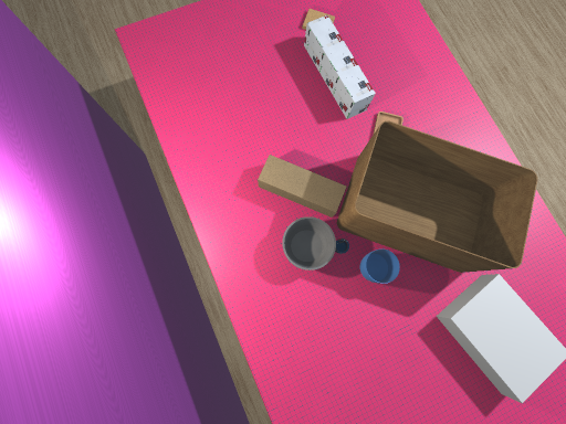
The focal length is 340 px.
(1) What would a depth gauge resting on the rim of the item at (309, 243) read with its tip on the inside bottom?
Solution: About 2.2 inches.
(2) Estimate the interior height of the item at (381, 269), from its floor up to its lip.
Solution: About 2.6 inches.
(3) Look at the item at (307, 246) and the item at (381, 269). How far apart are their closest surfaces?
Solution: About 2.9 inches.
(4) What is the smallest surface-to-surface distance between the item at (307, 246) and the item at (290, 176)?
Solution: About 1.3 inches.
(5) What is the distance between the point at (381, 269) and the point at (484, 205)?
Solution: About 12.6 inches.
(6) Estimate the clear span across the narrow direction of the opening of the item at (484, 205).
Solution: About 8.5 inches.
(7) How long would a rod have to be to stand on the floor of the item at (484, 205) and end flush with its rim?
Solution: About 7.3 inches.
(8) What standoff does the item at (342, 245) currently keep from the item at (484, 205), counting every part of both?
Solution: About 0.9 inches.
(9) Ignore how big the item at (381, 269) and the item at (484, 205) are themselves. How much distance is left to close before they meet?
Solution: About 0.9 inches.
